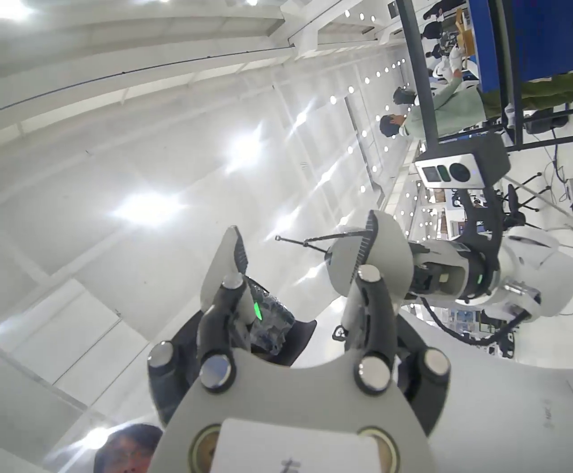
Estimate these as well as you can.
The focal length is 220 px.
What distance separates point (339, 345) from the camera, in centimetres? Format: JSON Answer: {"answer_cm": 36.6}
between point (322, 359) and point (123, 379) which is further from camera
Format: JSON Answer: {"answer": "point (123, 379)"}
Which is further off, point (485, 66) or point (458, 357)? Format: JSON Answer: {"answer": "point (485, 66)"}
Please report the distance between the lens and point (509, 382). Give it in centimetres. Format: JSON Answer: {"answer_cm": 30.0}
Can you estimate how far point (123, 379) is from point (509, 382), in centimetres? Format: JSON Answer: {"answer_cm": 602.7}
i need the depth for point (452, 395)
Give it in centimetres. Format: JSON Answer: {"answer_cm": 30.1}
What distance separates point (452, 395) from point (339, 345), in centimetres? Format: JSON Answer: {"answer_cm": 17.8}
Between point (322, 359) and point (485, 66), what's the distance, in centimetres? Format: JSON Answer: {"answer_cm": 178.2}
